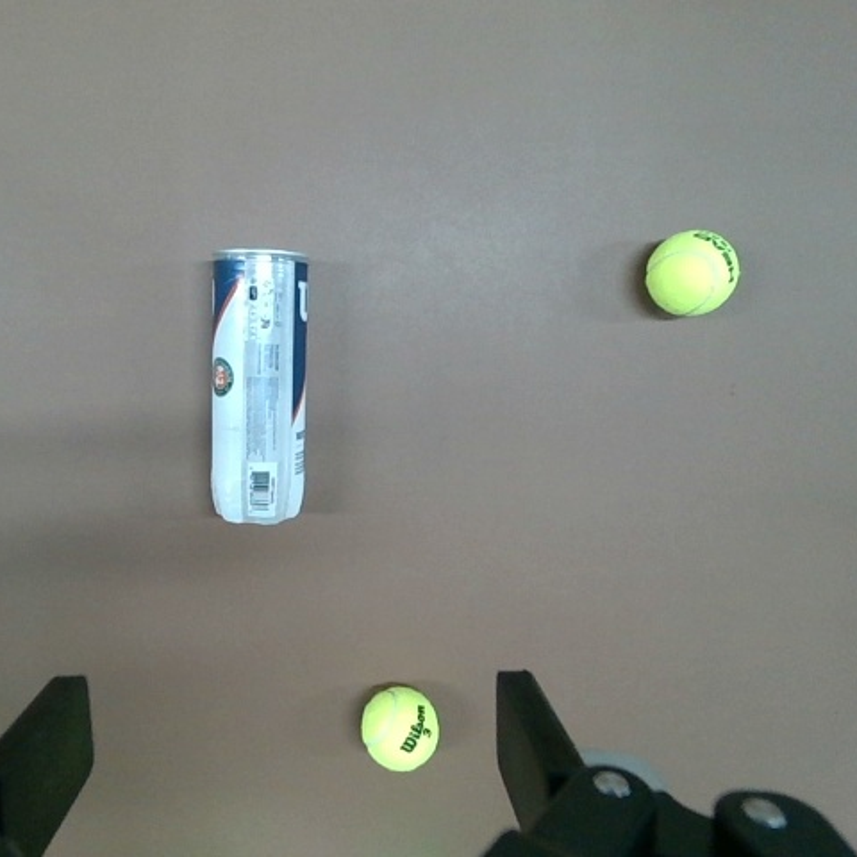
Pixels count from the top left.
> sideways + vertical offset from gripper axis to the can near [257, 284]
left: 4.4 centimetres, up: 12.5 centimetres
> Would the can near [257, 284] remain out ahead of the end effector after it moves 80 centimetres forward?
nope
